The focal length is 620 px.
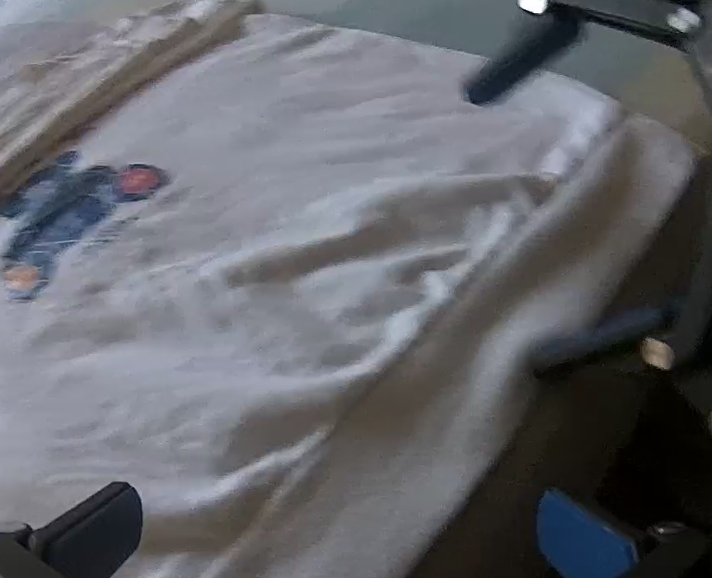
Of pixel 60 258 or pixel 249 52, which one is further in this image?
pixel 249 52

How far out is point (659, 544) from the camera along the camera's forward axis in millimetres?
81

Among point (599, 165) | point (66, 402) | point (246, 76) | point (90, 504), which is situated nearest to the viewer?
point (90, 504)

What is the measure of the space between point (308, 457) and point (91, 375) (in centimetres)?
10.0

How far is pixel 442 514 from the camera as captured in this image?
0.165 meters

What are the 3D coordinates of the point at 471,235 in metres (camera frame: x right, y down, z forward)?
(0.044, -0.021, 0.232)

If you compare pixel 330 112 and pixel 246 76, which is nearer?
pixel 330 112

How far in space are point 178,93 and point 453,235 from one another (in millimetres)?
234

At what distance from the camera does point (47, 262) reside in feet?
0.911

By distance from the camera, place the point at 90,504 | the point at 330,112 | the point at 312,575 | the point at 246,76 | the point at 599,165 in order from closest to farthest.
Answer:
1. the point at 90,504
2. the point at 312,575
3. the point at 599,165
4. the point at 330,112
5. the point at 246,76

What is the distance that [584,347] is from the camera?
170 millimetres

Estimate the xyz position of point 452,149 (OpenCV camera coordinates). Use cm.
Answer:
(4.4, -6.5, 27.9)

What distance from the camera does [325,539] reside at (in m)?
0.163

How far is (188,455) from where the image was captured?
18.7 cm

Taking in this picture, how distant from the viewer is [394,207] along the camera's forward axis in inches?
9.78

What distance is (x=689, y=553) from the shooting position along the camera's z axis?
77mm

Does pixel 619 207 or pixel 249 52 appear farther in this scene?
pixel 249 52

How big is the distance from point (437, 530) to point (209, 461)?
0.074 m

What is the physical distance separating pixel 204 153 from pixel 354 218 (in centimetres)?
11.3

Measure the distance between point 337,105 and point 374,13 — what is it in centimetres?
13.2

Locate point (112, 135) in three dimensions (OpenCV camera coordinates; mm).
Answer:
(-151, -99, 355)

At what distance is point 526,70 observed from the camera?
0.209 m

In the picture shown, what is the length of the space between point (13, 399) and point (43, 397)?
17 millimetres
